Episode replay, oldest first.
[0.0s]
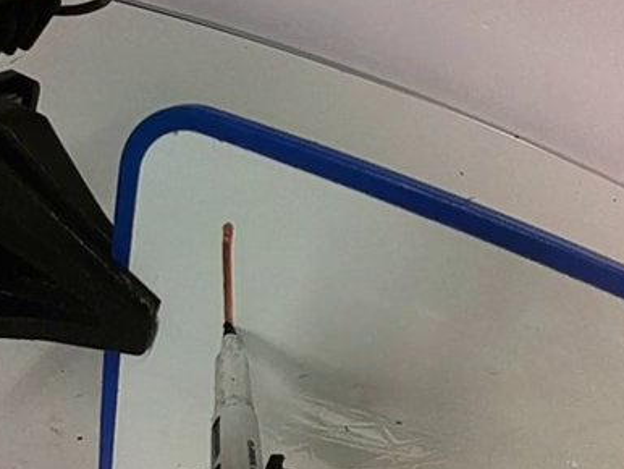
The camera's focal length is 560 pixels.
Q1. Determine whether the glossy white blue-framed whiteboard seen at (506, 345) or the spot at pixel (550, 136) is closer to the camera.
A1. the glossy white blue-framed whiteboard seen at (506, 345)

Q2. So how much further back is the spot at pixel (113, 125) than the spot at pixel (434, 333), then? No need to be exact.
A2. 0.35 metres

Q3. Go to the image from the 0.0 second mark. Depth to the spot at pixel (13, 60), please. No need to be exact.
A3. 0.54 metres

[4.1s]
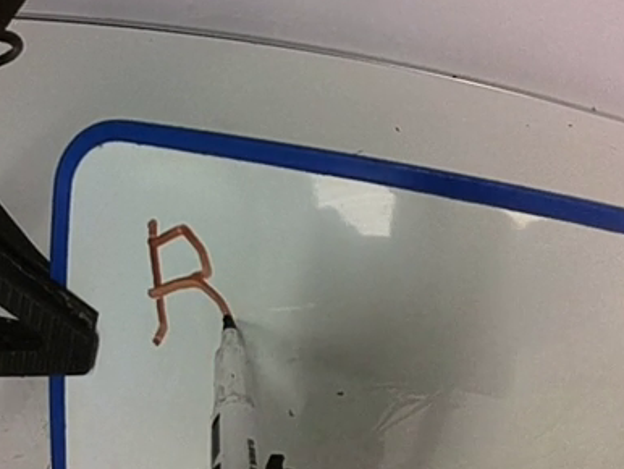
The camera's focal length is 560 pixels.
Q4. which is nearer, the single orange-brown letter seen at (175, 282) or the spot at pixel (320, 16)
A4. the single orange-brown letter seen at (175, 282)

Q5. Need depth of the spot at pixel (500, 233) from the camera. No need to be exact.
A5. 0.13 metres

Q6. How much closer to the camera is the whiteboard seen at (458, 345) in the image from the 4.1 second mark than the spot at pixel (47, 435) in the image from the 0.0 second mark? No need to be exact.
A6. 0.13 metres

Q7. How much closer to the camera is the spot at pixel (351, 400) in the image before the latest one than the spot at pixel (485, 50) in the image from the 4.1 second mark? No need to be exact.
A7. 0.38 metres

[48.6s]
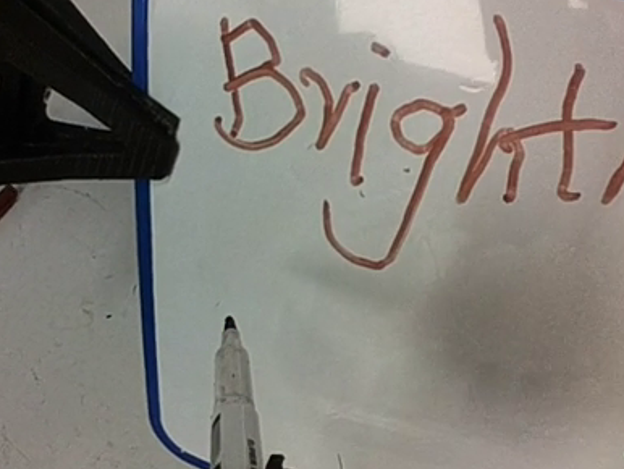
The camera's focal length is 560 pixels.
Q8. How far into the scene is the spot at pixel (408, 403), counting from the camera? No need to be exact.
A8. 0.18 metres

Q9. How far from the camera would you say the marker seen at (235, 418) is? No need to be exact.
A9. 0.11 metres

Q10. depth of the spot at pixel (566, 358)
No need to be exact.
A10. 0.15 metres

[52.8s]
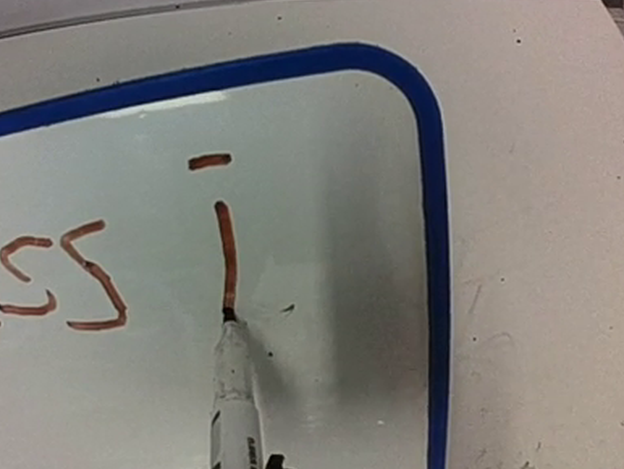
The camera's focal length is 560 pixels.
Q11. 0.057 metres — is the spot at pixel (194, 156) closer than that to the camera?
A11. nope

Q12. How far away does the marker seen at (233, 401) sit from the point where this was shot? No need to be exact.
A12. 0.11 metres

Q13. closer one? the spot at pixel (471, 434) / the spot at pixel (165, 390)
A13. the spot at pixel (165, 390)

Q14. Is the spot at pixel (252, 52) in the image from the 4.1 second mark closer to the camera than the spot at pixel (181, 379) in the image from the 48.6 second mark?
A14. nope

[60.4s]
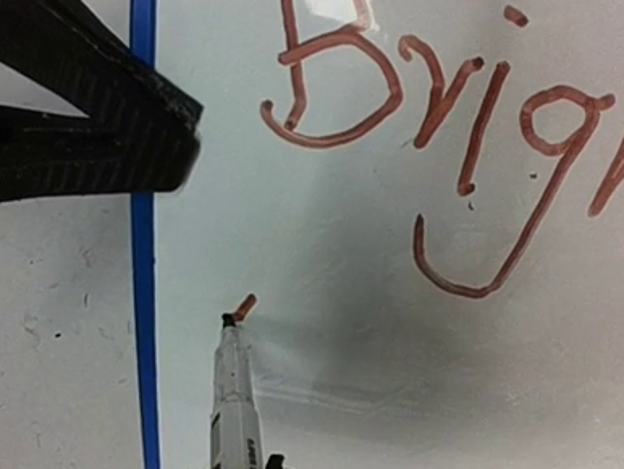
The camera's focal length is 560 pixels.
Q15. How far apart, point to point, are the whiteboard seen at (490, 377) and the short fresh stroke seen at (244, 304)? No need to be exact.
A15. 0.07 metres

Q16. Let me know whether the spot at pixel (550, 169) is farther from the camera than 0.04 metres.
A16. yep

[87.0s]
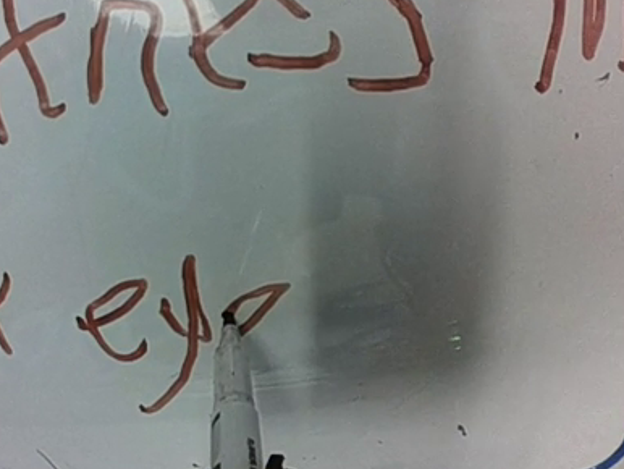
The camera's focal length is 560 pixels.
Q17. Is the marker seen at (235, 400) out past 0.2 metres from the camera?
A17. nope

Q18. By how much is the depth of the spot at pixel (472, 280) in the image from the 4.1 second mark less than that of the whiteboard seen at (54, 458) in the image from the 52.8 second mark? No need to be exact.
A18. 0.03 metres

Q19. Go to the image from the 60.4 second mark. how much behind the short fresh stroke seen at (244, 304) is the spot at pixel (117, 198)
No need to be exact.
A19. 0.15 metres

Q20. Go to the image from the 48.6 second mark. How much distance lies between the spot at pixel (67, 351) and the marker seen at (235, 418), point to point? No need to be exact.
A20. 0.23 metres

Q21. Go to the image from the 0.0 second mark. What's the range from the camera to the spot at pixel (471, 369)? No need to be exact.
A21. 0.13 metres

